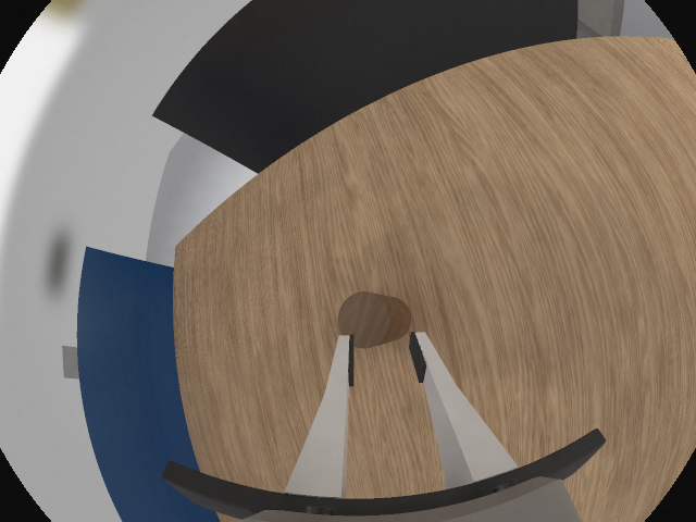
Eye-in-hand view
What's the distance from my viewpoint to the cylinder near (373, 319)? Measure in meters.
0.123 meters
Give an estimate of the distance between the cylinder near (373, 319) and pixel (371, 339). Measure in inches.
0.4 inches
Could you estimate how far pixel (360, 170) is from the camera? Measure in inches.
7.8 inches
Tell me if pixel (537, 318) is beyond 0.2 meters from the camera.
nope
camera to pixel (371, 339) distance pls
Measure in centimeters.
12.1 centimeters
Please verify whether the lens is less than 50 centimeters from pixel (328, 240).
yep
